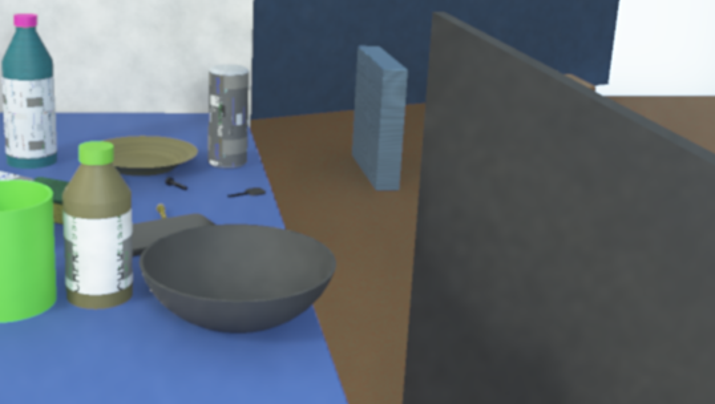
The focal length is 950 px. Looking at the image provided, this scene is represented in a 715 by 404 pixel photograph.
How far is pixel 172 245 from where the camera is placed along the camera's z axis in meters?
0.90

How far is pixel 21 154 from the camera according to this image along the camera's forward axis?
1216mm

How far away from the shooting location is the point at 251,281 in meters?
0.92

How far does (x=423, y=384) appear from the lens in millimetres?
1678

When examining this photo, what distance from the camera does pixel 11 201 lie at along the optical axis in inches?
34.47

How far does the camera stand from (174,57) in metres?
1.51

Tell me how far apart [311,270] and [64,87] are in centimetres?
77.0

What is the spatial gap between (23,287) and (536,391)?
64.3 cm

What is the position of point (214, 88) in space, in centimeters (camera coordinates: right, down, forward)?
(-18.7, -14.8, 123.2)

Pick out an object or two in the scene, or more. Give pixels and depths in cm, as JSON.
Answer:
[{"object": "plate", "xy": [149, 154], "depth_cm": 129.6}, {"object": "can", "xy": [227, 116], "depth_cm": 123.9}, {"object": "bowl", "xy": [237, 275], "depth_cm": 91.9}]

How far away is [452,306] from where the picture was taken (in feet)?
4.94

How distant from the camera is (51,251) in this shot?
2.775 feet

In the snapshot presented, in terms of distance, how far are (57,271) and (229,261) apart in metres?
0.17

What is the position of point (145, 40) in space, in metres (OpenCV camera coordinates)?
(-0.337, -0.257, 1.491)
